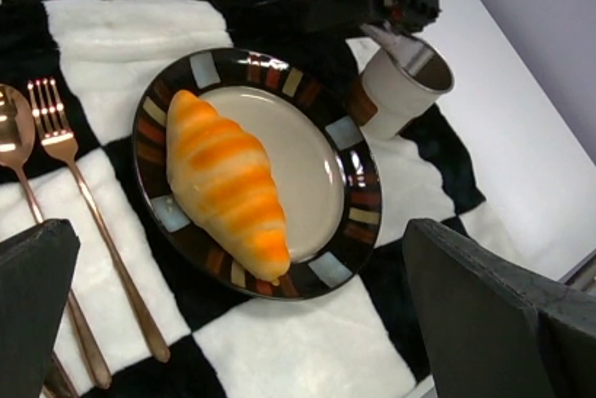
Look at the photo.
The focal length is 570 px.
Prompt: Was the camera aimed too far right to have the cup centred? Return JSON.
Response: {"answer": "no"}

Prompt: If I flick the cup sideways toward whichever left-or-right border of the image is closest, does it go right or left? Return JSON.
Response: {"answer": "right"}

